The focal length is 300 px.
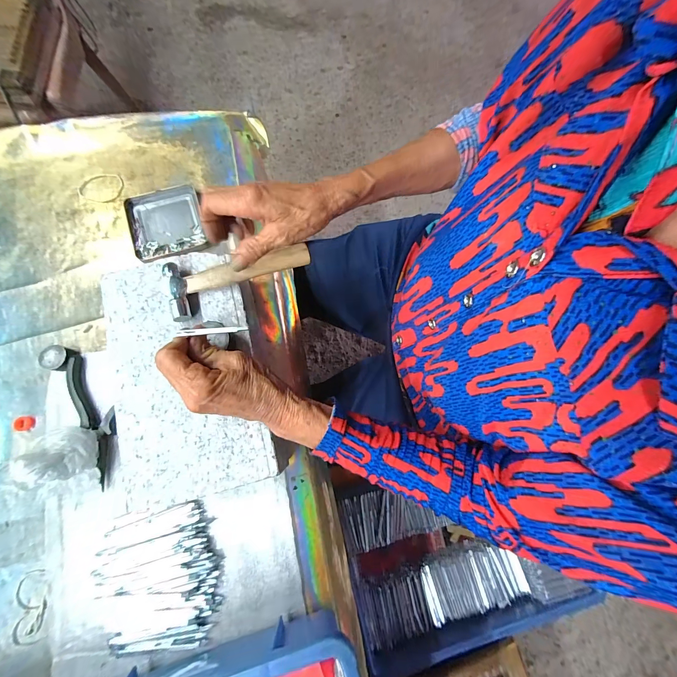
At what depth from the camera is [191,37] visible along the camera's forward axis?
49.89 inches

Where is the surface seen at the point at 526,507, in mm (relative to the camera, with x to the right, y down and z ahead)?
(126, 114, 204)

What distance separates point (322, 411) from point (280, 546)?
18.9 centimetres

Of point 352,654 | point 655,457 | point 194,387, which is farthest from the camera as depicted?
point 352,654

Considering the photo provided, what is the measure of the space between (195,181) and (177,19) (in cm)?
151.5

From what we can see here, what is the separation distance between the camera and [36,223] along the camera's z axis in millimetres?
426

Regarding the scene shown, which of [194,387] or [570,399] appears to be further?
[194,387]

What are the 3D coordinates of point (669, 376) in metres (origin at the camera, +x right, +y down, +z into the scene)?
(0.119, 0.014, 0.109)

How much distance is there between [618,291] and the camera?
0.137m

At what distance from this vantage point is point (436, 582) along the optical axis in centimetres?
55.7

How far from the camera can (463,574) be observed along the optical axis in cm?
56.1

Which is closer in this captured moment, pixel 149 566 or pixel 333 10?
pixel 149 566

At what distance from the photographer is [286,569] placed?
335 mm

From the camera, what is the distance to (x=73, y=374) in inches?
14.48

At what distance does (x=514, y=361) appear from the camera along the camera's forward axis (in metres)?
0.206

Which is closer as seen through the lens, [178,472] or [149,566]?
[178,472]

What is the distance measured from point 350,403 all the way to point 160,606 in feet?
1.026

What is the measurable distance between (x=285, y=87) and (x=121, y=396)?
1.358 meters

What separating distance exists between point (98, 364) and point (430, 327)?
0.404 metres

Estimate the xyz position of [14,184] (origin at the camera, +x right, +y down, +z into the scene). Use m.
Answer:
(-0.472, -0.225, 0.441)

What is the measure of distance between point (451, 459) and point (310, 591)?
235mm

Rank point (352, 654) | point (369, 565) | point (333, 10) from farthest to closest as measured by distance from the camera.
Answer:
1. point (333, 10)
2. point (369, 565)
3. point (352, 654)

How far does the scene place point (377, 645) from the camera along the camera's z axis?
1.702ft
